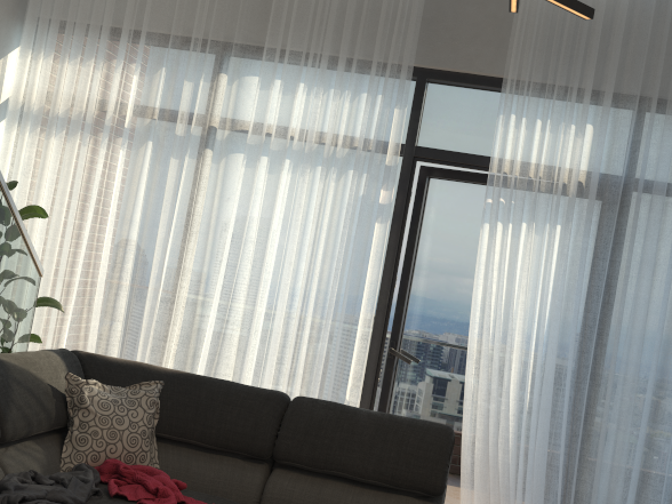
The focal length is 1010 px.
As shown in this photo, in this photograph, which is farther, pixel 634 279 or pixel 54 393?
pixel 634 279

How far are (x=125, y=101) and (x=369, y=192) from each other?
61.3 inches

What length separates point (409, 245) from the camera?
19.3 ft

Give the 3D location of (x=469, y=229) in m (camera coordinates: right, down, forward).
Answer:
(0.76, -0.13, 5.81)

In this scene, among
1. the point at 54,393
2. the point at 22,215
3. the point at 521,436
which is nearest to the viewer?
the point at 54,393

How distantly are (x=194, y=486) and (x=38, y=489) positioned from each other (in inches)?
28.5

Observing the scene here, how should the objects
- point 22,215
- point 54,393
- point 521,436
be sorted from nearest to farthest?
point 54,393
point 521,436
point 22,215

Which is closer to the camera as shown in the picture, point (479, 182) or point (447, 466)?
point (447, 466)

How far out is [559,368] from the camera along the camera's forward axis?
5262 millimetres

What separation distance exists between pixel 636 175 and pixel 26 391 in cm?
328

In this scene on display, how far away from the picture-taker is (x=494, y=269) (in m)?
5.38

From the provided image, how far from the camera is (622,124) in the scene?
17.2ft

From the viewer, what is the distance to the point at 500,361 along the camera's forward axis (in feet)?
17.2

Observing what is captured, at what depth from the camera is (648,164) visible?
5348 mm

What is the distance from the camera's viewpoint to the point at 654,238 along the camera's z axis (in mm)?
5198

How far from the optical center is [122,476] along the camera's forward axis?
3.46 metres

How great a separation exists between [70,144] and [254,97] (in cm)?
109

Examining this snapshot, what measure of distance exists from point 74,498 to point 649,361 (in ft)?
10.5

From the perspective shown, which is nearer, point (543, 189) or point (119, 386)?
point (119, 386)

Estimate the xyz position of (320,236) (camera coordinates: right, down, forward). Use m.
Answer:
(-0.09, -0.09, 5.64)

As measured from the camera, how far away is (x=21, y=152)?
19.0ft

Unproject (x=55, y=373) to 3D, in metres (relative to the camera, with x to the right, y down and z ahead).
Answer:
(-1.05, 0.45, 3.76)

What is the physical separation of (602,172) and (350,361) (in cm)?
168
